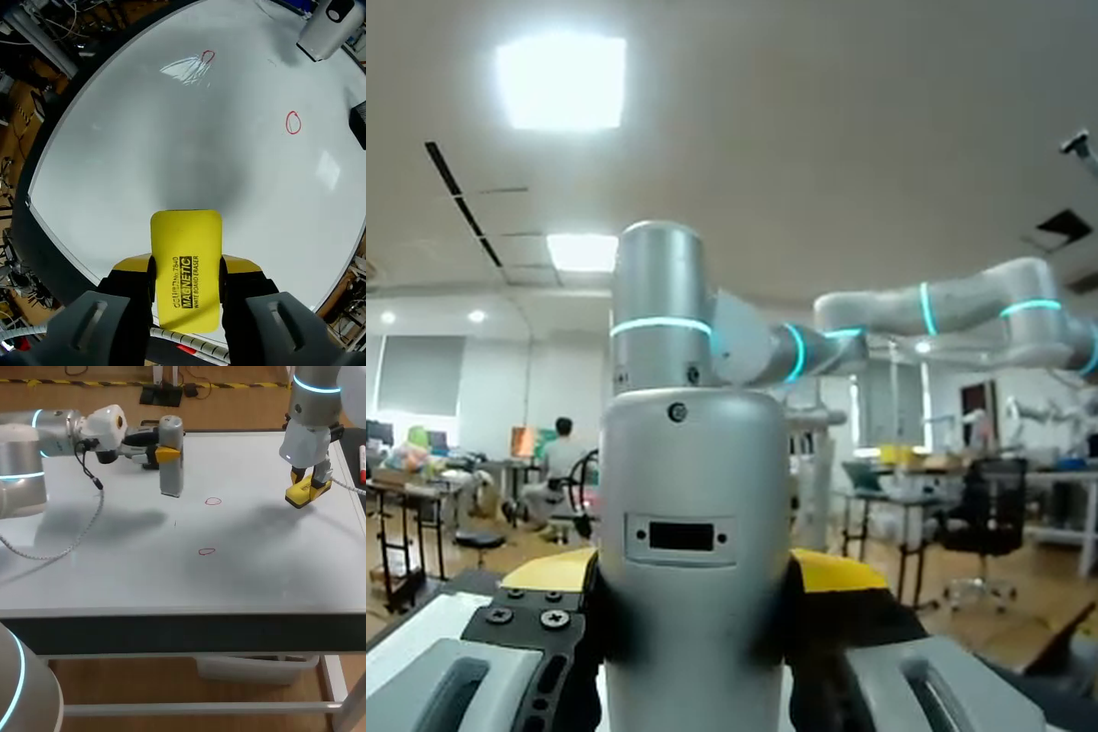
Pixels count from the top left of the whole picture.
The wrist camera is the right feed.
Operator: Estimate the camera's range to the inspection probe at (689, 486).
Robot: 77 millimeters.
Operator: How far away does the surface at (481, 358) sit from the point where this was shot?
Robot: 4192 millimeters.
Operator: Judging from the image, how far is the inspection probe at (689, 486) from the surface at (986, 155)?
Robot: 2753 millimeters.
